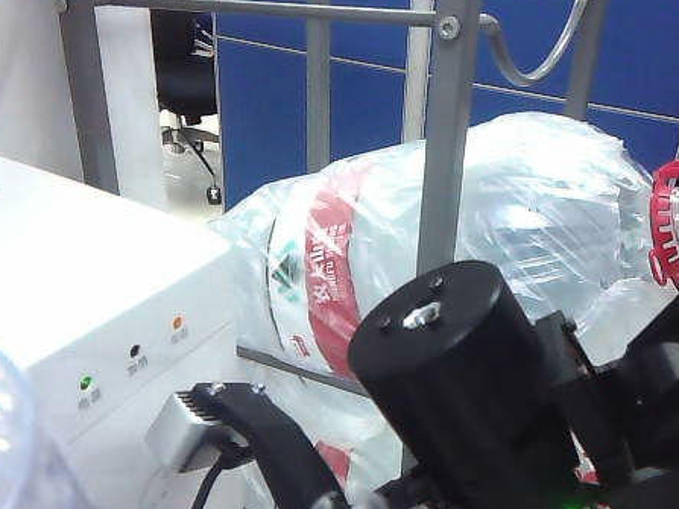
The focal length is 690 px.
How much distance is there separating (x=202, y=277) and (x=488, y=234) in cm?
24.4

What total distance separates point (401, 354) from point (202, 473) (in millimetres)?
184

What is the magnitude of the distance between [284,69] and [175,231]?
1.568 meters

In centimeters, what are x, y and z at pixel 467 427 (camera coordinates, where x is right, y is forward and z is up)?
(3.9, 20.9, -5.3)

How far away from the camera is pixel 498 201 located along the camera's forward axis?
496mm

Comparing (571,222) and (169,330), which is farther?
(571,222)

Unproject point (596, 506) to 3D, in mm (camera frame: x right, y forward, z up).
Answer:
(86, 227, -85)

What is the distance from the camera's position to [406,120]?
5.580ft

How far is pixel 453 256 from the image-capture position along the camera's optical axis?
0.455 metres

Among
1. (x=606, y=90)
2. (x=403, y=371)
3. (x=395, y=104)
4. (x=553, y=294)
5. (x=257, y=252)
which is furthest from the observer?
(x=395, y=104)

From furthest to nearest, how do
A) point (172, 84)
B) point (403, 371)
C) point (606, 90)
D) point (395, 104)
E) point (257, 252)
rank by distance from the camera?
point (172, 84) → point (395, 104) → point (606, 90) → point (257, 252) → point (403, 371)

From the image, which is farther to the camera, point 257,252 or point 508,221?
point 257,252

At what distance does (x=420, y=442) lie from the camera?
22.0cm

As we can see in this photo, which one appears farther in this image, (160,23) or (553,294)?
(160,23)

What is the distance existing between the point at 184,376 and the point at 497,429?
6.44 inches

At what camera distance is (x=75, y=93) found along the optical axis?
0.575 m

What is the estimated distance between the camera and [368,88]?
1726 mm

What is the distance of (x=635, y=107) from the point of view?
141.9cm

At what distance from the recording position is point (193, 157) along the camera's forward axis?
309.2cm

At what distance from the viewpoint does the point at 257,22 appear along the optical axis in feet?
5.962

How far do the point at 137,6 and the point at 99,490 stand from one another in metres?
0.402

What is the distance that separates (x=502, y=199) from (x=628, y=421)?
275mm

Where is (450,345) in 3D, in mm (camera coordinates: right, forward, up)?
(33, 203, -27)
